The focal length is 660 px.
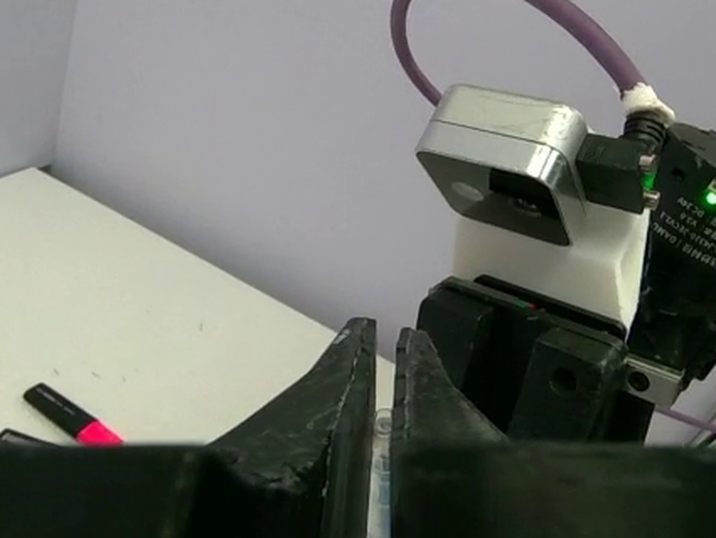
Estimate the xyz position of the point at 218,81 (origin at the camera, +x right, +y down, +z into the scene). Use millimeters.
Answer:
(-180, -244, 878)

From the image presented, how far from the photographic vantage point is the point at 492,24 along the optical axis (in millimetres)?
722

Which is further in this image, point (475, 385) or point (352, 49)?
point (352, 49)

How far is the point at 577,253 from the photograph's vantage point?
0.595ft

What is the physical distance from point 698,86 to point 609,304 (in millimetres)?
604

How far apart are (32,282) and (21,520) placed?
33.25 inches

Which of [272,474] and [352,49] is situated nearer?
[272,474]

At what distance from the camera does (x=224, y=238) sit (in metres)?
0.97

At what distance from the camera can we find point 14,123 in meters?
0.92

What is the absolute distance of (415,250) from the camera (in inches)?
34.45

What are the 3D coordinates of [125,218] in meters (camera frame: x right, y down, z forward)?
(-0.327, -0.072, 0.967)

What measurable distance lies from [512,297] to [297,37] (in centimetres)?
69.3

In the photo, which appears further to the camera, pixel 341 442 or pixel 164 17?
pixel 164 17

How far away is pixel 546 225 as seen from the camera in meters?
0.17

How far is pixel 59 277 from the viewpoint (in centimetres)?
82.1

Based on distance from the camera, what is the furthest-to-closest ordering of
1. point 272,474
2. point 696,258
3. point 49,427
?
point 49,427 → point 696,258 → point 272,474

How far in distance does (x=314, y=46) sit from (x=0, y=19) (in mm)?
367

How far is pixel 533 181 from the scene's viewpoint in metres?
0.16

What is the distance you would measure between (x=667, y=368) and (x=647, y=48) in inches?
23.57

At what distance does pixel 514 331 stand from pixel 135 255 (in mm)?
793

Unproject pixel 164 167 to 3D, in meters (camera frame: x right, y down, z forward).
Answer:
(-0.272, -0.144, 0.963)

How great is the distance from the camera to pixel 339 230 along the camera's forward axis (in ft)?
2.96

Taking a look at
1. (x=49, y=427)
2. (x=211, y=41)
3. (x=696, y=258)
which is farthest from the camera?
(x=211, y=41)
